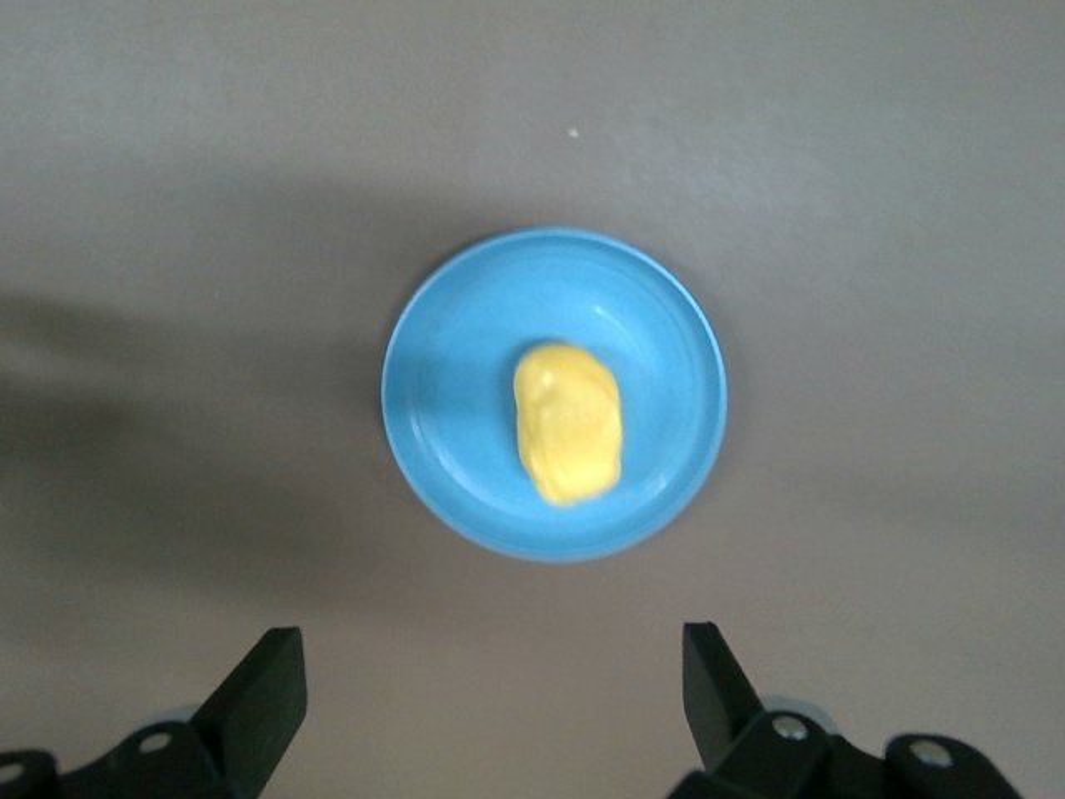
In the real world, how wide is the yellow potato (m)? Round it. Digits only.
0.06
Estimate the actual length of the yellow potato. In m, please. Round it. Digits only.
0.09
Estimate the distance between the camera and the yellow potato. In m, please. Round it. Digits only.
0.34
